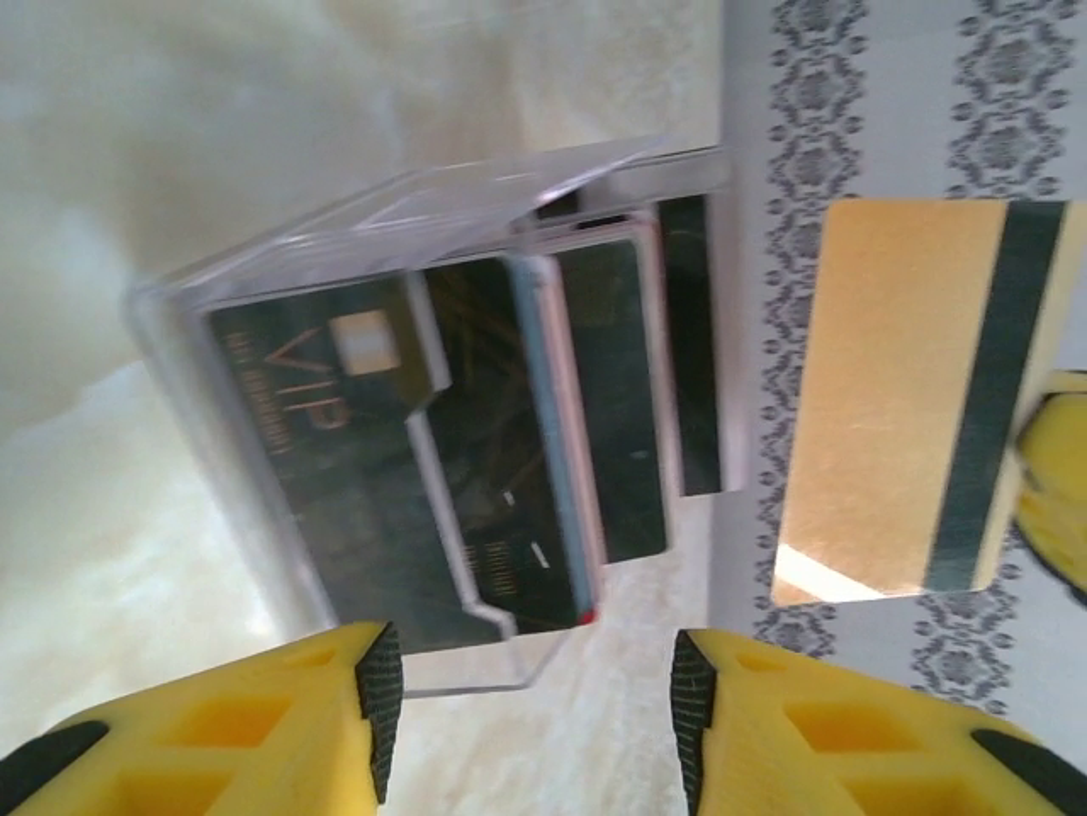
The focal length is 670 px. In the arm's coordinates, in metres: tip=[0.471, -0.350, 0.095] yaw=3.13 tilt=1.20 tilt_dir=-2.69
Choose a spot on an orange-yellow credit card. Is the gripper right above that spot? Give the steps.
Orange-yellow credit card: at (901, 391)
Going straight down, the gripper lands at: (179, 592)
Error right in the image ≈ 0.070 m
Error up in the image ≈ 0.038 m
Image right, in the arm's axes = (cos(yaw), sin(yaw)) = (cos(3.13), sin(3.13)) = (-1.000, 0.012)
Image up, in the arm's axes = (-sin(yaw), cos(yaw)) = (-0.012, -1.000)
Move = error right × image right + error up × image up = 0.070 × (-1.000, 0.012) + 0.038 × (-0.012, -1.000) = (-0.070, -0.037) m
New position = tip + move = (0.471, -0.350) + (-0.070, -0.037) = (0.401, -0.387) m
Length of the move = √((-0.070)² + (-0.037)²) = 0.079 m
Lined up (within 0.02 m)? 0.079 ≥ 0.02, so no
